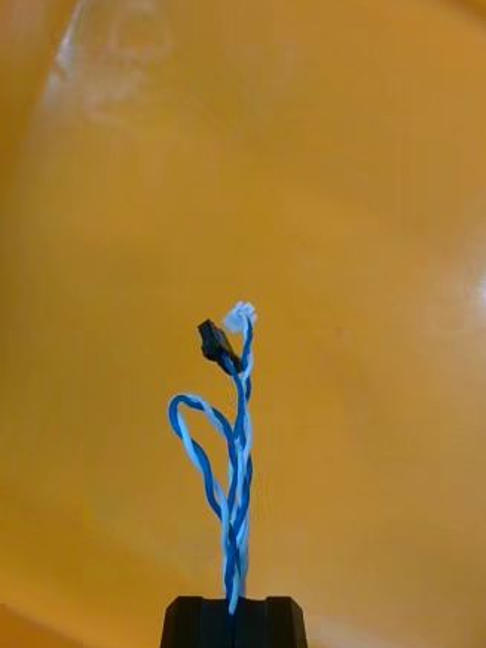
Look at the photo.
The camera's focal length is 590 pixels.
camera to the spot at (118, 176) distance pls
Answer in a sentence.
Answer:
From the lens, the spot at (118, 176) is about 197 mm away.
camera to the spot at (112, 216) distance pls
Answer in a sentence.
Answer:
From the lens, the spot at (112, 216) is about 200 mm away.
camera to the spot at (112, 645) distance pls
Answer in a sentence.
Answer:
From the lens, the spot at (112, 645) is about 233 mm away.
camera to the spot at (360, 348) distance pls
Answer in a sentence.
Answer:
From the lens, the spot at (360, 348) is about 205 mm away.
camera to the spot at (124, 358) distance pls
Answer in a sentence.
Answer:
From the lens, the spot at (124, 358) is about 209 mm away.
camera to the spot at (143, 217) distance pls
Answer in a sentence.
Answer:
From the lens, the spot at (143, 217) is about 199 mm away.
